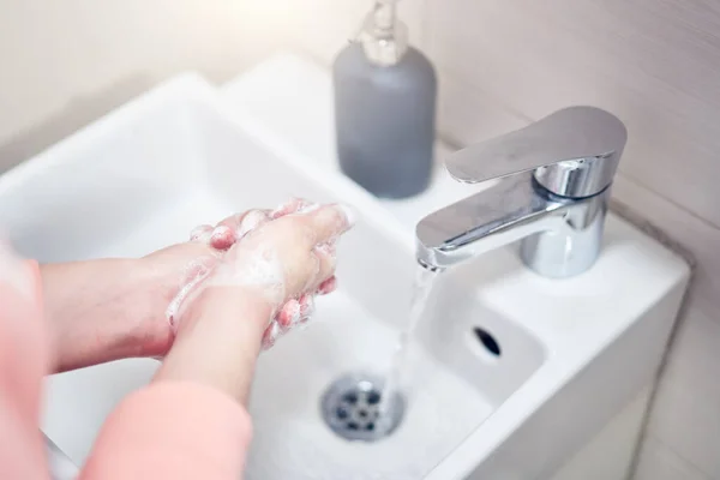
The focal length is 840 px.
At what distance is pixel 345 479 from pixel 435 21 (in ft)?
1.22

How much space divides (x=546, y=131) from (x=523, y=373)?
0.60 ft

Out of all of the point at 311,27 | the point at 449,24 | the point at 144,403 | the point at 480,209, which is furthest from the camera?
the point at 311,27

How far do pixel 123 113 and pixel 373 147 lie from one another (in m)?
0.23

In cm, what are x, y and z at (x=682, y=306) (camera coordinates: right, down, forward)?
(25, 5, 65)

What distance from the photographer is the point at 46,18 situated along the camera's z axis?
706 mm

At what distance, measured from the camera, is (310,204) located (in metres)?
0.60

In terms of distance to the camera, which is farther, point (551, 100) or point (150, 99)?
point (150, 99)

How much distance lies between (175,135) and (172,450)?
44 centimetres

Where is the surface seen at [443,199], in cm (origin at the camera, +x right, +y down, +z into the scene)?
(7, -3, 70)

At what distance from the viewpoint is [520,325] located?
597mm

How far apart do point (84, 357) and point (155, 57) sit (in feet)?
1.16

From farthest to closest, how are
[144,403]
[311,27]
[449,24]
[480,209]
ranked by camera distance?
[311,27] → [449,24] → [480,209] → [144,403]

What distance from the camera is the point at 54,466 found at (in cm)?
47

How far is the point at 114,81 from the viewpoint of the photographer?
788 mm

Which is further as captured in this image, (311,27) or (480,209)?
(311,27)

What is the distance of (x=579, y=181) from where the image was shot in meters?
0.55

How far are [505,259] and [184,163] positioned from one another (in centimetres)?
33

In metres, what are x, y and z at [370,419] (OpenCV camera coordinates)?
(0.01, 0.14, 0.67)

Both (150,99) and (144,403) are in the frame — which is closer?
(144,403)

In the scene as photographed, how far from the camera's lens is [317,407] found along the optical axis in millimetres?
683

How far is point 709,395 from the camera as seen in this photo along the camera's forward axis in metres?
0.69

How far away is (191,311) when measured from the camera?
0.53 metres
